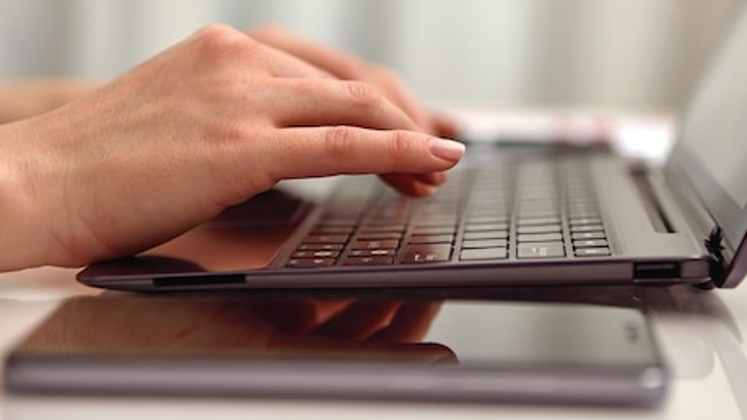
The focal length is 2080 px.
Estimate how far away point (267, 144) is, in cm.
58.8
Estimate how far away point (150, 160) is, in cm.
58.3
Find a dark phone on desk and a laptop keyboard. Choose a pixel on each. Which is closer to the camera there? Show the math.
Dark phone on desk: at (340, 349), depth ≈ 48.9 cm
Laptop keyboard: at (464, 220), depth ≈ 63.3 cm
Comparison: 48.9 < 63.3
Answer: dark phone on desk
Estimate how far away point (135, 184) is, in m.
0.582
